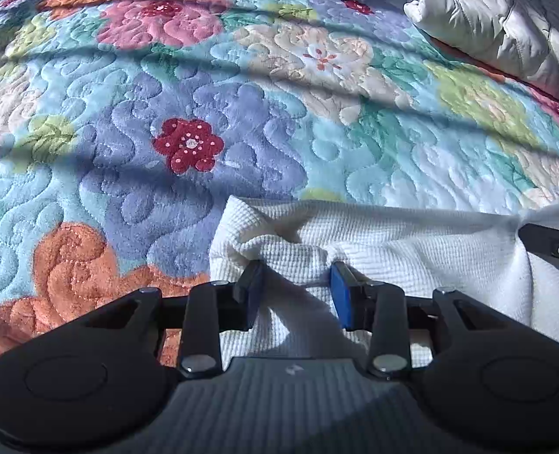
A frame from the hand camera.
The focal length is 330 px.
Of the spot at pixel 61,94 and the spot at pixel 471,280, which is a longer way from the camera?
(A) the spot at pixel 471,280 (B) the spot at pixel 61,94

B

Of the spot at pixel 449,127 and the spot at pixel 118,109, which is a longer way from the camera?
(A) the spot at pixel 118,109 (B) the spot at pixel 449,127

B

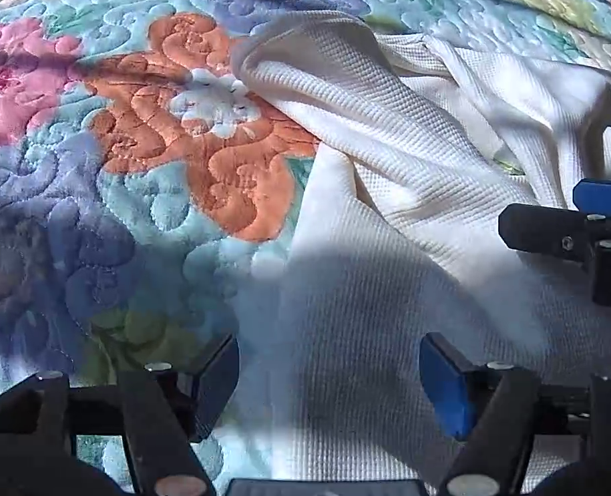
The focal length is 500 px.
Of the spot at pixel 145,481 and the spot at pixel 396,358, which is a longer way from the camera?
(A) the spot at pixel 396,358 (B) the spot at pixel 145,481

A

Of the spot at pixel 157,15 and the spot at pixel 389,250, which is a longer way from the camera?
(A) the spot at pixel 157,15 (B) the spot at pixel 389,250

A

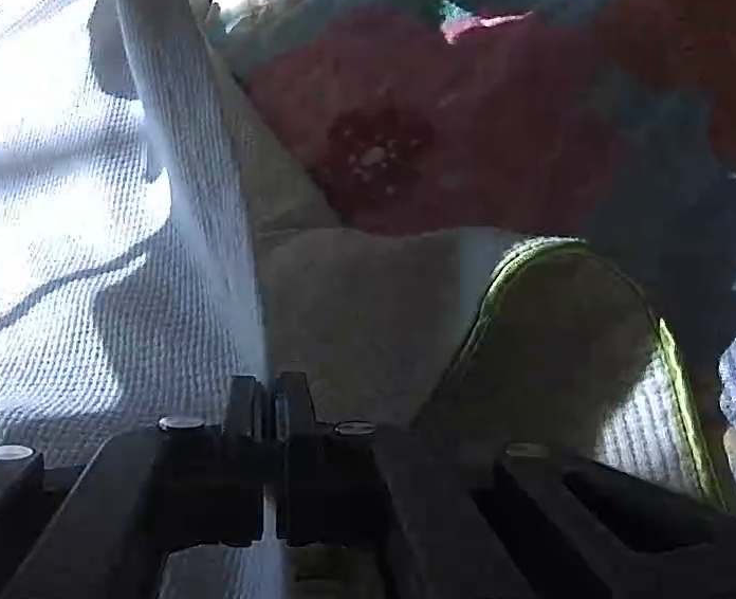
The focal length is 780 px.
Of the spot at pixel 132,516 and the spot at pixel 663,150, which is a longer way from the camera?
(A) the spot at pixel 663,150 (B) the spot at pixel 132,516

A

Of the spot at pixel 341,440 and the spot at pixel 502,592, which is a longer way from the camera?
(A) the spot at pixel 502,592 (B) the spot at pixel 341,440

B

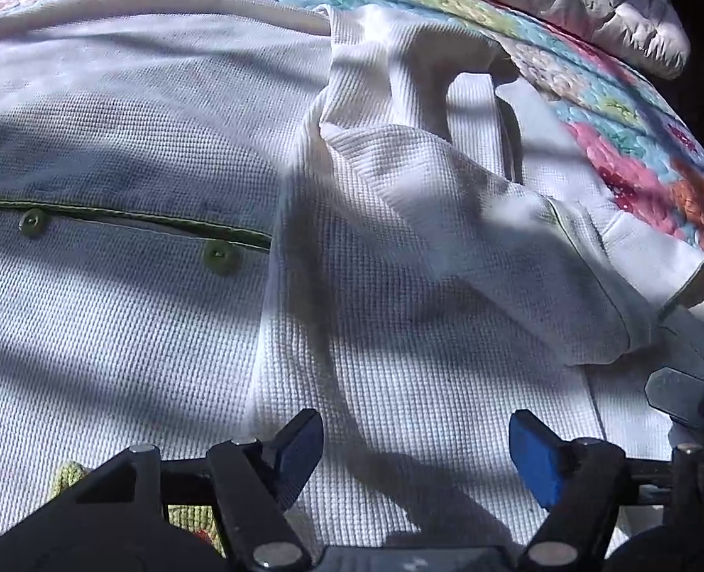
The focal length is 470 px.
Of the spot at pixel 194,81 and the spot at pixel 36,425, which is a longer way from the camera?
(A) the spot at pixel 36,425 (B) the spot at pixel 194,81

B

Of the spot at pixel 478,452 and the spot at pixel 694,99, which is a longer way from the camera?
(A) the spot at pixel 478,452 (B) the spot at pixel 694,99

B

